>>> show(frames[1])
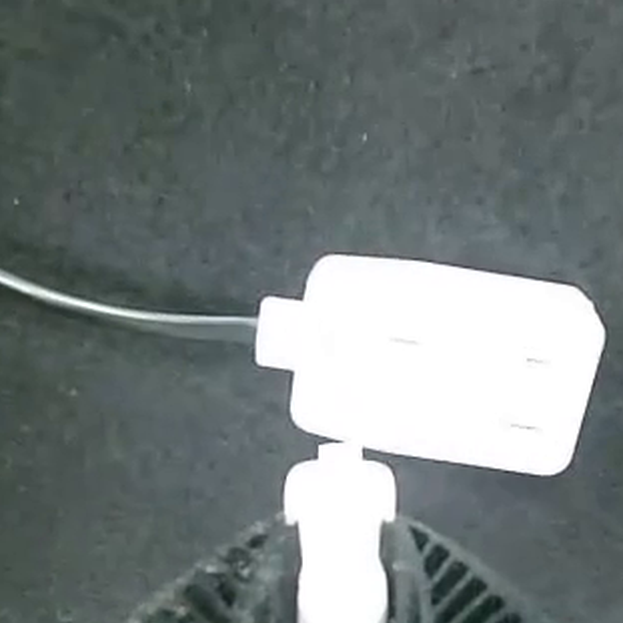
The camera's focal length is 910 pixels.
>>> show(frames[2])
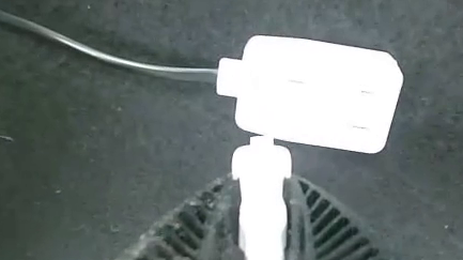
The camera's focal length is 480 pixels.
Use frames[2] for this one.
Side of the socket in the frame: right.
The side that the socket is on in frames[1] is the right.
